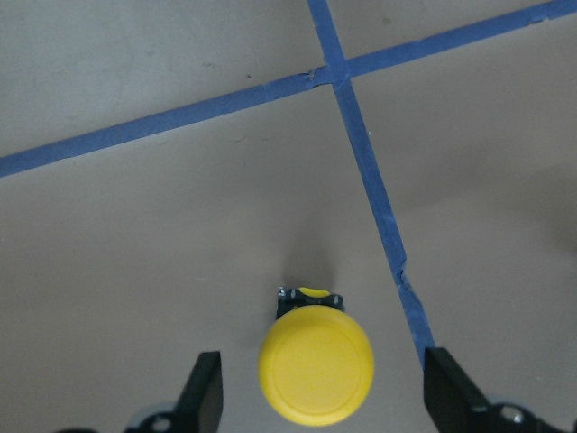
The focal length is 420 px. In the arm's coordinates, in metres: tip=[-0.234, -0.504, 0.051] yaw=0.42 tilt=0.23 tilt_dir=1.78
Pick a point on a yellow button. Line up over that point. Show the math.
Yellow button: at (315, 361)
Where the gripper would land: (320, 366)
Offset right in the image ≈ -0.002 m
Offset up in the image ≈ 0.002 m
Image right, in the arm's axes = (cos(yaw), sin(yaw)) = (cos(0.42), sin(0.42)) = (0.913, 0.408)
Image up, in the arm's axes = (-sin(yaw), cos(yaw)) = (-0.408, 0.913)
Move = offset right × image right + offset up × image up = -0.002 × (0.913, 0.408) + 0.002 × (-0.408, 0.913) = (-0.003, 0.001) m
Target = tip + move = (-0.234, -0.504) + (-0.003, 0.001) = (-0.237, -0.503) m
Distance to move = √((-0.003)² + 0.001²) = 0.003 m
Lined up before the move (within 0.02 m)? 0.003 < 0.02, so yes
